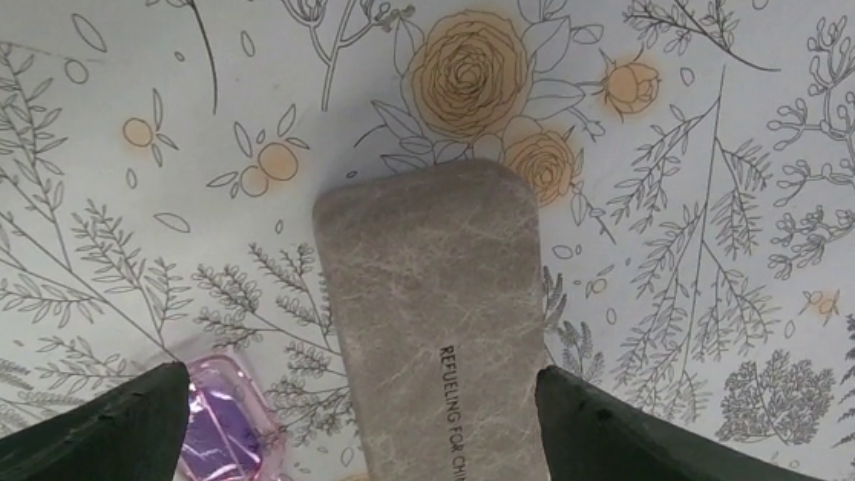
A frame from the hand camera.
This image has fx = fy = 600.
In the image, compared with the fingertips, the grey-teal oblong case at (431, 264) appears higher.
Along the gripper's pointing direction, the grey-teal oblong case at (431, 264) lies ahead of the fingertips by 3.9 cm.
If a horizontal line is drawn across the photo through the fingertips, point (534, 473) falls below it.
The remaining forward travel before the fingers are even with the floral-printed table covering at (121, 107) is 7.3 cm.
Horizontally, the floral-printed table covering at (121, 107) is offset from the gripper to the left.
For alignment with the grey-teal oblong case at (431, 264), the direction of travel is right.
